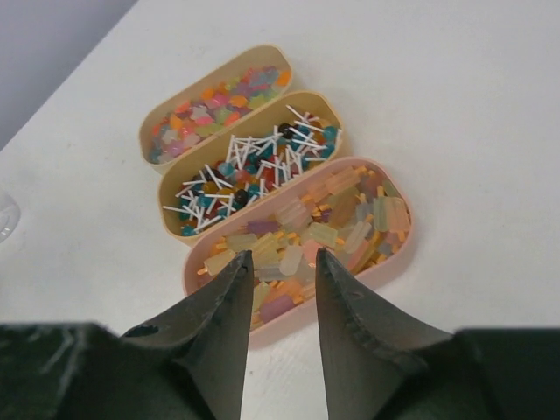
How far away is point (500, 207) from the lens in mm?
289

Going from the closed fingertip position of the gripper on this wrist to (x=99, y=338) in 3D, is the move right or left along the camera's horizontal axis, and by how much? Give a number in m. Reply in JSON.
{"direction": "left", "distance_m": 0.018}

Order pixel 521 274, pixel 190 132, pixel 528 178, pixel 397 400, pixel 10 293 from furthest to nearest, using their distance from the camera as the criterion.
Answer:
1. pixel 10 293
2. pixel 190 132
3. pixel 528 178
4. pixel 521 274
5. pixel 397 400

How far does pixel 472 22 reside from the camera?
387mm

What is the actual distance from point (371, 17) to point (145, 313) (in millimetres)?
417

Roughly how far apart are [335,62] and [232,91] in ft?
0.408

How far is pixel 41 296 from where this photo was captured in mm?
436

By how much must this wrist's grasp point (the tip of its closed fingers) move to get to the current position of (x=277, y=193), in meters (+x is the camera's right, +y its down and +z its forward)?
(-0.004, -0.033, 0.172)

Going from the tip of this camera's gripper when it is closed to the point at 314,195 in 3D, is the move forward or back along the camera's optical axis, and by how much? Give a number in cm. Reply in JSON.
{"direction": "forward", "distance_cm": 17.3}

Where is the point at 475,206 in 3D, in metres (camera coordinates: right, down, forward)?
(0.155, -0.002, 0.296)

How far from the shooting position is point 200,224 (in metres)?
0.361

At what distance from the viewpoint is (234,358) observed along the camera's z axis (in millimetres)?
89

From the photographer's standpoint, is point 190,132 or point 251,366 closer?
point 251,366

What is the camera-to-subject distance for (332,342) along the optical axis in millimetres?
94

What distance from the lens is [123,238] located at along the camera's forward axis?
1.412 feet

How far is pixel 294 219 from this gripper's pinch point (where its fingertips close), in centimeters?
17.9

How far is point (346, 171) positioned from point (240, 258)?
0.200 metres

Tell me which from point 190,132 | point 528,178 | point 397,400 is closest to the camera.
point 397,400

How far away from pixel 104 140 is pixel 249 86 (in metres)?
0.238

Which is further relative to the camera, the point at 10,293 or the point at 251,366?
the point at 10,293

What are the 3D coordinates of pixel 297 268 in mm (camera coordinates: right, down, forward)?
(15, 48, 311)

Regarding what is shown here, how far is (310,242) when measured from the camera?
1.043 feet

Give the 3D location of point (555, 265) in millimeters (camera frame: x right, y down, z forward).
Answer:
(191, 39, 256)

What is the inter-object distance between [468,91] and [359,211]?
165 millimetres

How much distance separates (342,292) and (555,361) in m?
0.067

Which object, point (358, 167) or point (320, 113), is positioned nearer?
point (358, 167)

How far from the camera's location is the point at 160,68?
57.3 cm
